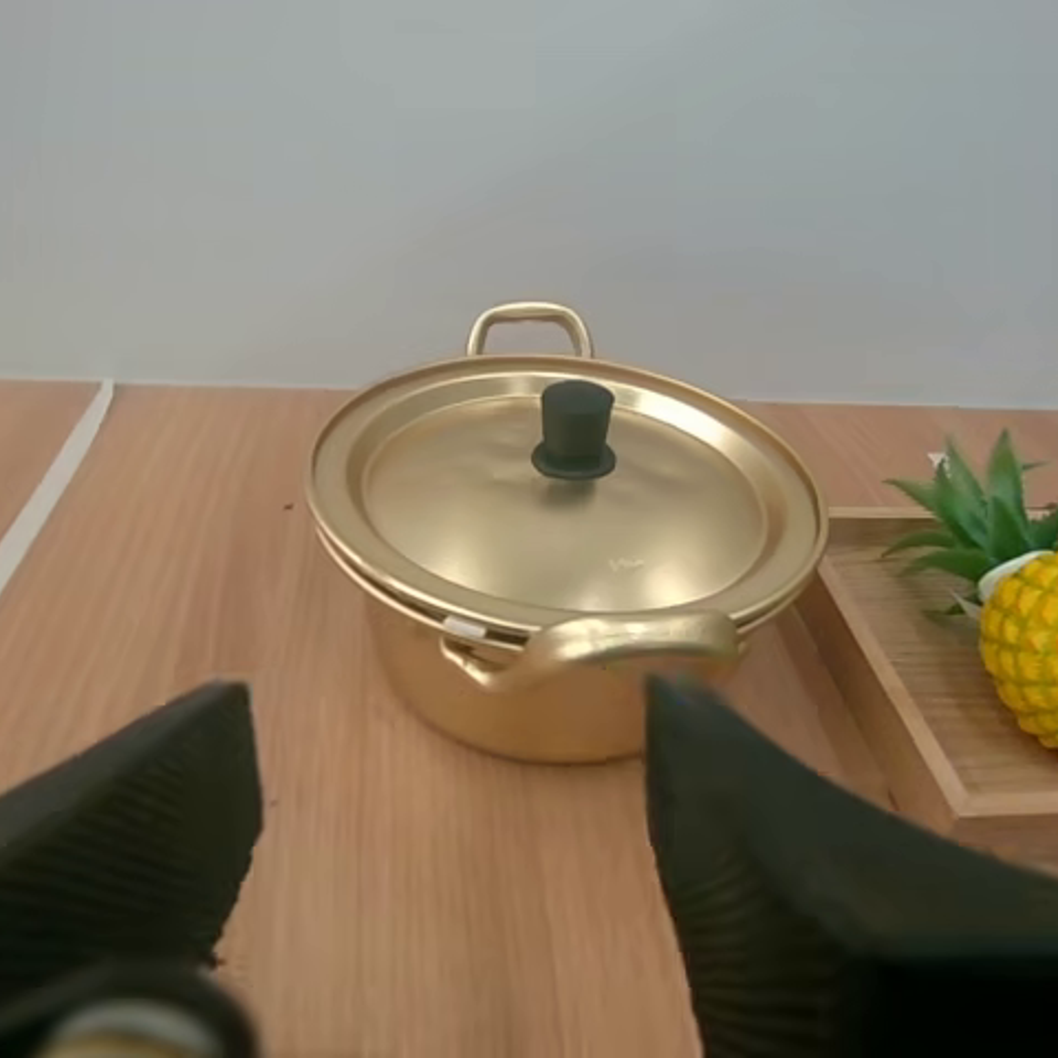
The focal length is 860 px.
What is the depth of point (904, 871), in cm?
6.8
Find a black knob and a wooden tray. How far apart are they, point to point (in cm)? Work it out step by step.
Black knob: at (576, 406), depth ≈ 26.9 cm
Wooden tray: at (964, 772), depth ≈ 28.1 cm
Difference across the image ≈ 17.5 cm
Depth difference = 28.1 − 26.9 = 1.2 cm
Total distance = √(difference across the image² + depth difference²) = √(17.5² + 1.2²) = 17.5 cm
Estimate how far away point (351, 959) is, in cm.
22.0
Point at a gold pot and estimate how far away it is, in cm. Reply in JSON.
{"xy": [552, 545], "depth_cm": 25.4}
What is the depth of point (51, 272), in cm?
42.8
